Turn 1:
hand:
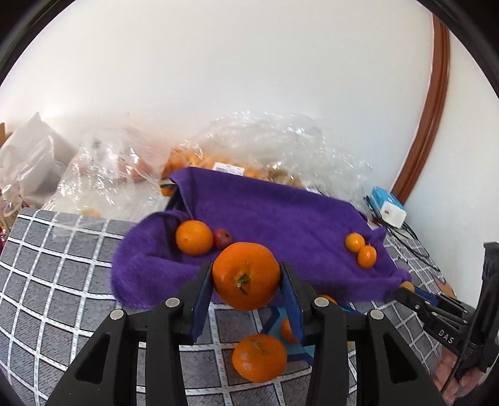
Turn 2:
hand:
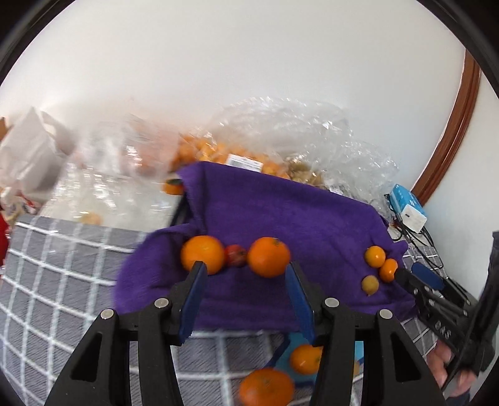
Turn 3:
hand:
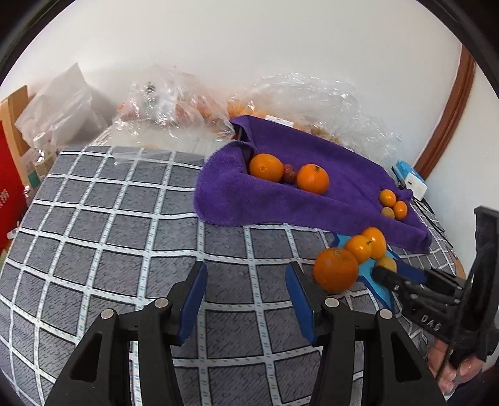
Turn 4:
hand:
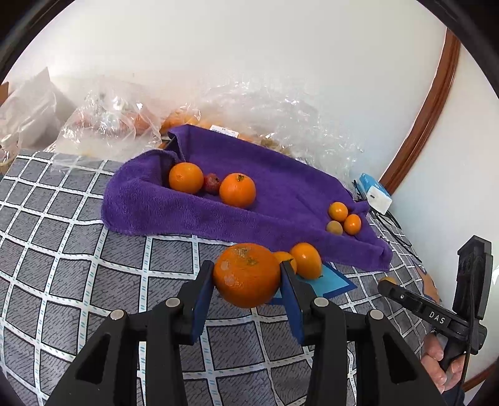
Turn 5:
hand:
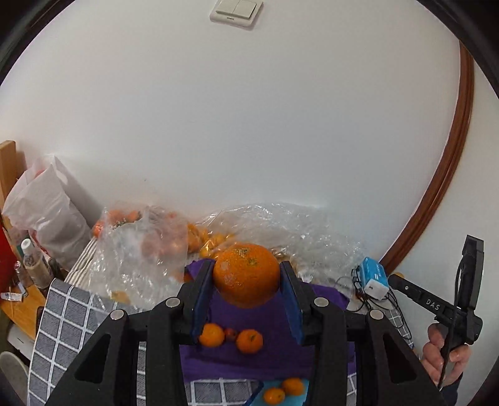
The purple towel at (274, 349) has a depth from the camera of 10.7 inches.
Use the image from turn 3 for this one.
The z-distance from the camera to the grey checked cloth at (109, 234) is 5.2 inches.
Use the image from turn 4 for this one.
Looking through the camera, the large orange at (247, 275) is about 4.0 inches away.
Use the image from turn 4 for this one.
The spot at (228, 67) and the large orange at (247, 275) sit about 17.1 inches from each other.
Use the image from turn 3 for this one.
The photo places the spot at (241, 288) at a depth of 5.4 inches.
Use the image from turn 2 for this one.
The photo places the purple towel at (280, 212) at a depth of 11.1 inches.
